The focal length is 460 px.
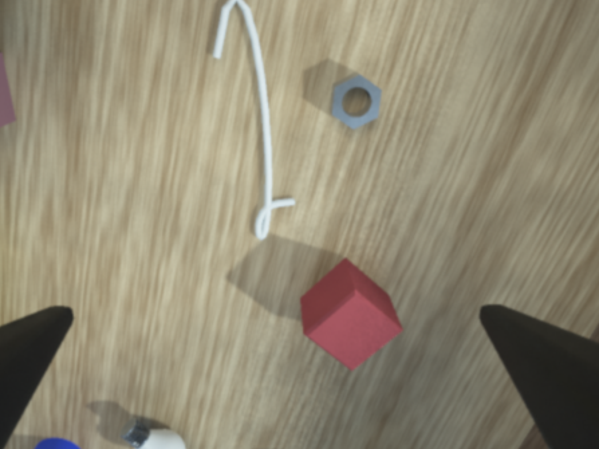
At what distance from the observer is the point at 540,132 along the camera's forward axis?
8.34 inches

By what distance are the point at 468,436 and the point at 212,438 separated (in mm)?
158

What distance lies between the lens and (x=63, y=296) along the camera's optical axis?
235 mm

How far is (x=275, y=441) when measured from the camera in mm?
284

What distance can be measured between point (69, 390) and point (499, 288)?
24.4cm

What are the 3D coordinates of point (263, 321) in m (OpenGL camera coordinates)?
(-0.020, -0.051, -0.247)

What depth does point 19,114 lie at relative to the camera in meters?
0.20

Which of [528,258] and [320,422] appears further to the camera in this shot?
[320,422]

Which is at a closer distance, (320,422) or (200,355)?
(200,355)

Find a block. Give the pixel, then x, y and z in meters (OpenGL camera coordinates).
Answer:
(349, 315), at (0.022, -0.041, -0.208)

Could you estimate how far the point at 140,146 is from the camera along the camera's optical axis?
20.5cm

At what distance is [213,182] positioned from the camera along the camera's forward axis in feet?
0.70

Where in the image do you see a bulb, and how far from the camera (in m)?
[154, 445], 0.256 m

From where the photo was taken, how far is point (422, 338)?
257mm

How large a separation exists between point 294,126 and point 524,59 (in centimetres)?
10.1

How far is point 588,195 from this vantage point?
22.6cm

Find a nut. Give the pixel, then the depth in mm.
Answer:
[365,111], 197 mm

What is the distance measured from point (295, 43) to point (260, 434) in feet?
0.73

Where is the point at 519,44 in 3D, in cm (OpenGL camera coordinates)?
(9.1, 7.5, -19.6)
